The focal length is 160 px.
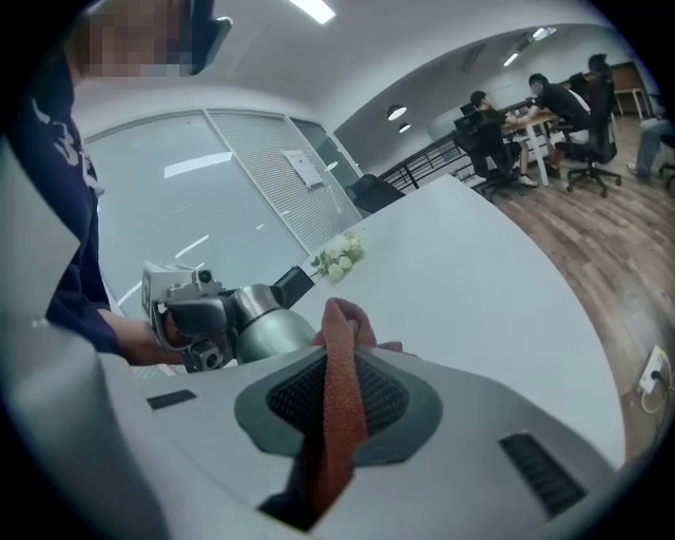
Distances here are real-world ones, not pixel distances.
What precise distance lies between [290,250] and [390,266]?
957 millimetres

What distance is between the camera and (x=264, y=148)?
1185mm

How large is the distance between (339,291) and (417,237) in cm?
21.4

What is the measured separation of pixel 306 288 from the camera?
1.656ft

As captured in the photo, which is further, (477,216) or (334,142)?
(334,142)

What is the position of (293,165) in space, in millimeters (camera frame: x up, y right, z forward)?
(1032, -461, 1380)

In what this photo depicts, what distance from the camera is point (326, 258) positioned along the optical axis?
41.2 cm

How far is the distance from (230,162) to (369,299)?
137.5 centimetres

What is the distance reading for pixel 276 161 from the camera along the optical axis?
4.123ft

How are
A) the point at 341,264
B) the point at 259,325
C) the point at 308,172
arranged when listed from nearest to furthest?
the point at 259,325
the point at 341,264
the point at 308,172

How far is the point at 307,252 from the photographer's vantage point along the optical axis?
1.238m

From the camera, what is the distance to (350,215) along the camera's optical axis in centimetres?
189.0

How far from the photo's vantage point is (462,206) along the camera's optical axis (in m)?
0.301

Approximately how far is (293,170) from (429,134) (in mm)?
5849

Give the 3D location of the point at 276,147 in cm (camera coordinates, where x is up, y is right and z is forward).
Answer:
(122.4, -63.5, 130.5)

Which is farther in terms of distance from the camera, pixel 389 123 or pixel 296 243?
pixel 389 123

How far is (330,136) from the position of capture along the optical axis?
7.574 ft

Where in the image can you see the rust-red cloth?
(344, 422)
